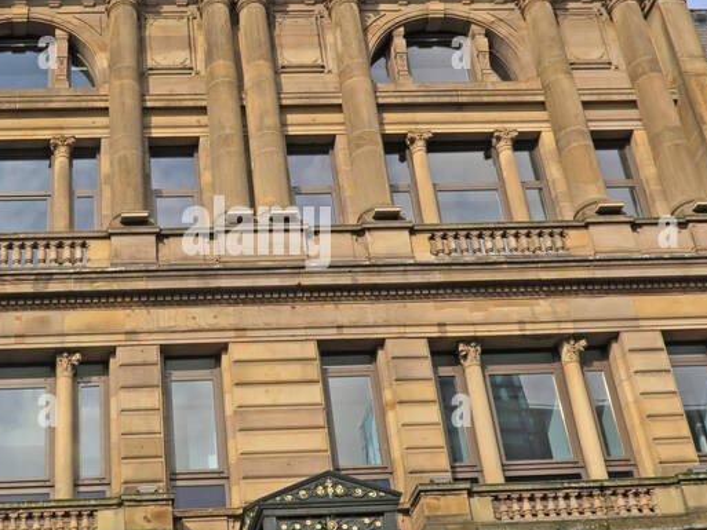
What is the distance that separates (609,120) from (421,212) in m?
4.62

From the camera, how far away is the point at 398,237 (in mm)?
23251

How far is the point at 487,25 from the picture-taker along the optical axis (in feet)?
91.4

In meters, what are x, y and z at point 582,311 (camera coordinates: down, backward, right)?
(0.81, -22.89, 3.91)

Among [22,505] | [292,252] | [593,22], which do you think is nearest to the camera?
[22,505]

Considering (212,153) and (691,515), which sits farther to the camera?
(212,153)

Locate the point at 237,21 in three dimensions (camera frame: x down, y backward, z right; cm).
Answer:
(-495, -2665, -236)

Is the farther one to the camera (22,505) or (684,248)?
(684,248)

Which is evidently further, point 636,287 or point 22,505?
point 636,287

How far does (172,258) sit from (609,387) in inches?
306

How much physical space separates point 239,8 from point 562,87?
667cm

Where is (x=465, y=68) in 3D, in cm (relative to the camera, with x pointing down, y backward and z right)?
(-410, -2773, 230)

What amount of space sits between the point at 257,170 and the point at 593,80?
759cm

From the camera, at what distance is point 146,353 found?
21.4 metres

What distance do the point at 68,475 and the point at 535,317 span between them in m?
8.32

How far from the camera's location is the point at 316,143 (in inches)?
1012

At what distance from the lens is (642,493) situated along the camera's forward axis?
67.2 feet

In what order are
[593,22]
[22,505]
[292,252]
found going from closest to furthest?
[22,505]
[292,252]
[593,22]

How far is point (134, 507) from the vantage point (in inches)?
755

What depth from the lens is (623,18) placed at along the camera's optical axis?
27.7 m

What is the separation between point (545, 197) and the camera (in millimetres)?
25728

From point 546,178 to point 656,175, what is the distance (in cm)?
206

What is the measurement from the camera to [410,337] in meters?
22.2
